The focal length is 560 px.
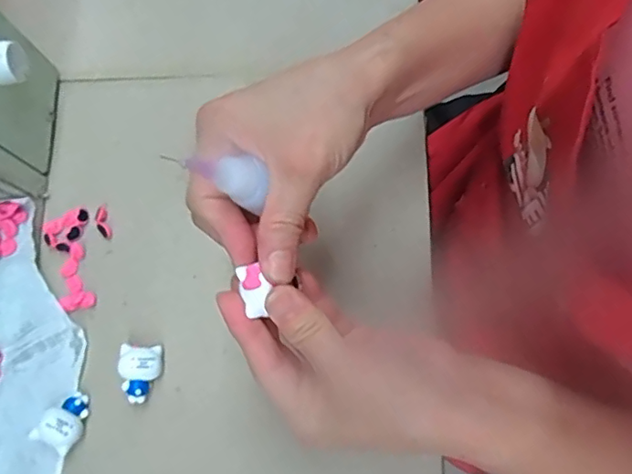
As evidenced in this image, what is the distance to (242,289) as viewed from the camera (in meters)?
0.27

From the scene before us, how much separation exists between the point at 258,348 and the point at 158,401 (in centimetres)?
14.3

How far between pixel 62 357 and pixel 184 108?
19.4 cm

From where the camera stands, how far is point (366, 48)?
28.4 centimetres

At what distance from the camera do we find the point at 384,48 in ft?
0.93

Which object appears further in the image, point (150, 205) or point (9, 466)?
point (150, 205)

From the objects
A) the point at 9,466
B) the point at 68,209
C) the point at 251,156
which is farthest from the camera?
the point at 68,209

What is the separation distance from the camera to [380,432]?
249 mm

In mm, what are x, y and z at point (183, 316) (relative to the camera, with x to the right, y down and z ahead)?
(-89, 55, 388)

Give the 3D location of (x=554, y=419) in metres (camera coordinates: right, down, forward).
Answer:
(0.117, 0.089, 0.263)

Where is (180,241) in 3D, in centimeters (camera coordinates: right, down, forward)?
(-9.4, 0.4, 40.1)

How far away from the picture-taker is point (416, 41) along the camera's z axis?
29.2 cm

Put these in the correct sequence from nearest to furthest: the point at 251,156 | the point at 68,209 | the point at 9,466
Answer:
the point at 251,156
the point at 9,466
the point at 68,209

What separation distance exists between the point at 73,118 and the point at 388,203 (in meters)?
0.24

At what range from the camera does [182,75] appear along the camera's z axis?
43.9 cm

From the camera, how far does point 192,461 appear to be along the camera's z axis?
365mm

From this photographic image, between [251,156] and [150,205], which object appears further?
[150,205]

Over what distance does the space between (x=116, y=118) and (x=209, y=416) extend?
0.23 meters

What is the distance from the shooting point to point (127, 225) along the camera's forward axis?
403 mm

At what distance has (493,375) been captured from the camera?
0.27 m

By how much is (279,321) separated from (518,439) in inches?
4.90
